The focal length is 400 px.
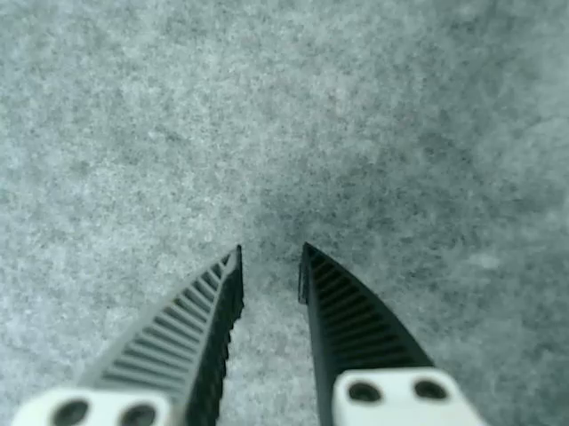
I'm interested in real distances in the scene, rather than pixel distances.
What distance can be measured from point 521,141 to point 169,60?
0.127 metres

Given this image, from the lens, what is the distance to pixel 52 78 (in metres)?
0.153

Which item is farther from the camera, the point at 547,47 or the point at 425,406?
the point at 547,47

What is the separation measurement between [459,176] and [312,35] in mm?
71

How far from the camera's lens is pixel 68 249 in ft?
0.527

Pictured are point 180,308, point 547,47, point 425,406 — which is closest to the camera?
point 425,406

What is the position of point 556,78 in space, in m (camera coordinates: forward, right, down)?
(0.134, 0.093, -0.044)

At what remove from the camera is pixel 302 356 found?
0.160m

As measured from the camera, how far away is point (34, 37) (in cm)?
15.1

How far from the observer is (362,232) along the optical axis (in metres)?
0.149

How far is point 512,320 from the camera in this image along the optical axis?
0.150m

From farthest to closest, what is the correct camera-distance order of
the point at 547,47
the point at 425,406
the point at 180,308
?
the point at 547,47, the point at 180,308, the point at 425,406

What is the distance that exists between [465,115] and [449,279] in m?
0.059

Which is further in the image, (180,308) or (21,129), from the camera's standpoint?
(21,129)

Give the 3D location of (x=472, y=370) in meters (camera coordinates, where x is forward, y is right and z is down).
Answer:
(0.155, 0.075, 0.061)

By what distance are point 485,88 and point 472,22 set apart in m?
0.022

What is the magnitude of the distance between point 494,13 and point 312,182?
81 millimetres

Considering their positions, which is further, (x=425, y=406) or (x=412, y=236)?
(x=412, y=236)

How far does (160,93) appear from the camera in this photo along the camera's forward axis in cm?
14.9

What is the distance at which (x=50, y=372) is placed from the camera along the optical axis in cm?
16.9

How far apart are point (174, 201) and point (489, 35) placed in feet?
0.407

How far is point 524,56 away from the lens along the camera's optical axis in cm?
13.5

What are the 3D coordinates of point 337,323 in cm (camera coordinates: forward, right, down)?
(9.7, 1.5, 2.7)
